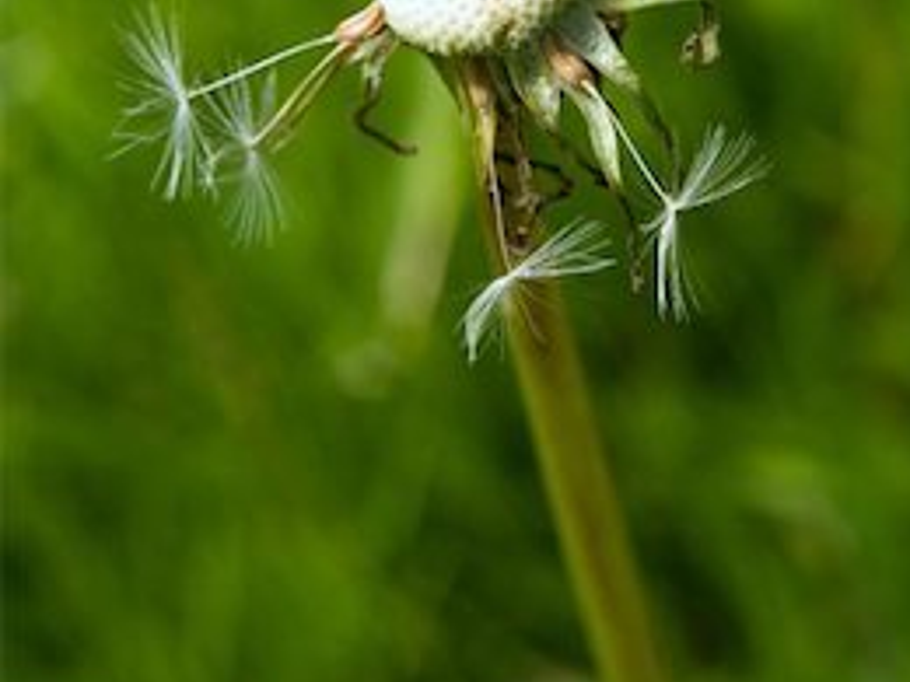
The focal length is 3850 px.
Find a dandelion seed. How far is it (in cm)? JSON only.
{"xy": [684, 197], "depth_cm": 20.2}
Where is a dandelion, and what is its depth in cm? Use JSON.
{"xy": [495, 22], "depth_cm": 18.7}
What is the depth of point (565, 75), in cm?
18.8
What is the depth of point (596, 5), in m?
0.191
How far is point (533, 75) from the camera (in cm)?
18.9
